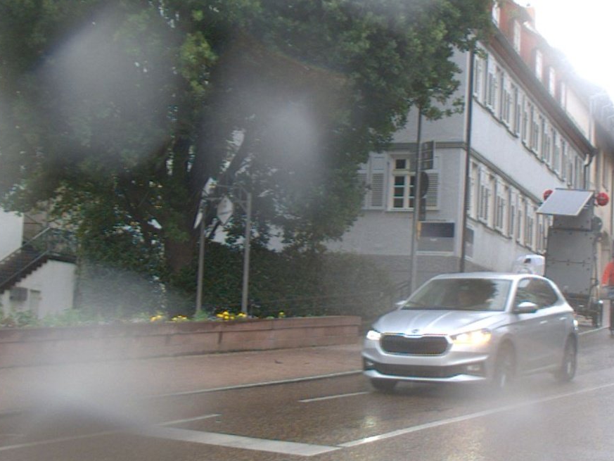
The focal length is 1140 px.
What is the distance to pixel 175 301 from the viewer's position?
22686mm

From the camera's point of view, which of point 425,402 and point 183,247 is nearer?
point 425,402

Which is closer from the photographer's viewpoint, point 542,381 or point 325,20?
point 542,381

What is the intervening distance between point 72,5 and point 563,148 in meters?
25.8

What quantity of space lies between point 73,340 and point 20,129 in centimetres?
698

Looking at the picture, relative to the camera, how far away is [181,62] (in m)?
18.9

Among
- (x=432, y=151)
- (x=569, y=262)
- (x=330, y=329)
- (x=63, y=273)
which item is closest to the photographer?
(x=330, y=329)

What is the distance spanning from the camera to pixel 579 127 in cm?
4957

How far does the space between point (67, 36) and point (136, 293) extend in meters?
4.98

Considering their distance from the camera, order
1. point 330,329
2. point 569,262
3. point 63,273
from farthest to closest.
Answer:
point 63,273 → point 569,262 → point 330,329

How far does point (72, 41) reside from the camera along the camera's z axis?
20196 mm

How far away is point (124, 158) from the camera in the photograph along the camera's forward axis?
2141 centimetres

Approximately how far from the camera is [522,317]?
45.7 feet

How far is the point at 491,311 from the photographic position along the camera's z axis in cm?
1385

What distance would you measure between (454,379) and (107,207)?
10700 millimetres

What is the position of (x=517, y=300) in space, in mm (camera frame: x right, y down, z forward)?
(2815, 894, 15153)

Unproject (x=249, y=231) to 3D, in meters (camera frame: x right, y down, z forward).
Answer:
(-1.29, 0.03, 25.39)

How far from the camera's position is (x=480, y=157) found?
98.8 feet

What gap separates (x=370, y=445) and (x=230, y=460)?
1.28 metres

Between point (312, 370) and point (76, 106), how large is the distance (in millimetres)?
7340

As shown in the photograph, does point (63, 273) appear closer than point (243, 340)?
No

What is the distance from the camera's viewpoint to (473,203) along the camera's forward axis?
98.7 feet

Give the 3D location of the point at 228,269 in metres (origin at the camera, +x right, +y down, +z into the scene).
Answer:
(-1.62, 0.76, 23.38)
